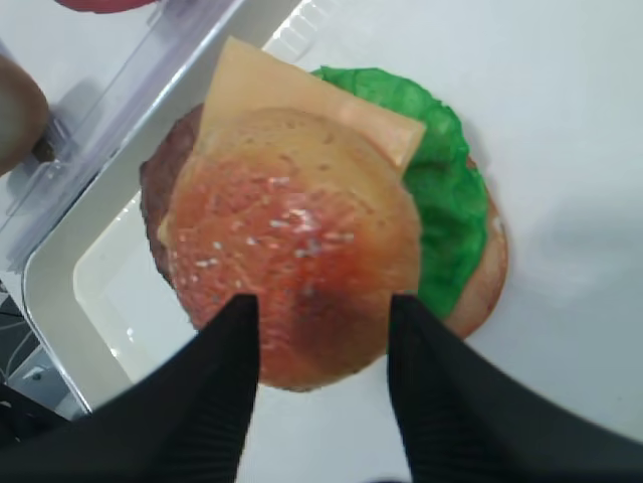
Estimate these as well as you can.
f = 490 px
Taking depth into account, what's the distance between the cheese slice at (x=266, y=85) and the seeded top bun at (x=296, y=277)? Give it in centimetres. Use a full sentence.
As the crow flies, the cheese slice at (x=266, y=85) to the seeded top bun at (x=296, y=277) is 8 cm.
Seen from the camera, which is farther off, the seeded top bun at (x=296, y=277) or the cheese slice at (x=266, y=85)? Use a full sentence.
As for the seeded top bun at (x=296, y=277) and the cheese slice at (x=266, y=85), the farther away is the cheese slice.
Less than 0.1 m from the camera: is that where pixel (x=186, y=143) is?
No
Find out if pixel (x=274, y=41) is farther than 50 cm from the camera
No
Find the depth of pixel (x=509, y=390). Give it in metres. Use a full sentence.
The depth of pixel (x=509, y=390) is 0.08 m.
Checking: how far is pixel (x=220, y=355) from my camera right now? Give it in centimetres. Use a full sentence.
The distance between the lens and pixel (x=220, y=355) is 9 cm.
